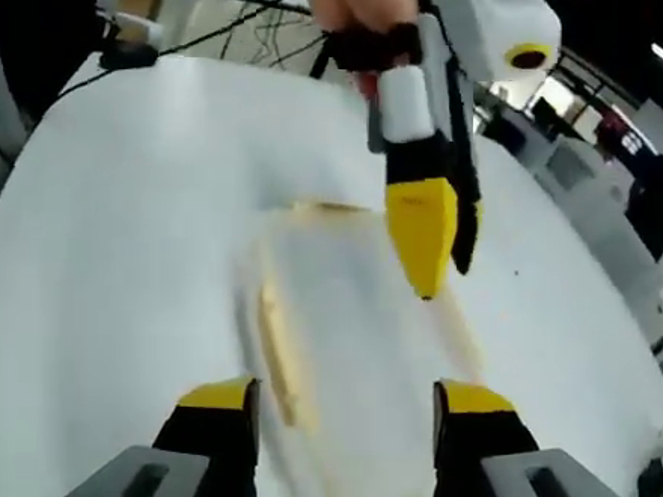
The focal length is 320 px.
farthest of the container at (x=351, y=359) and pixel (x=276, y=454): container at (x=351, y=359)
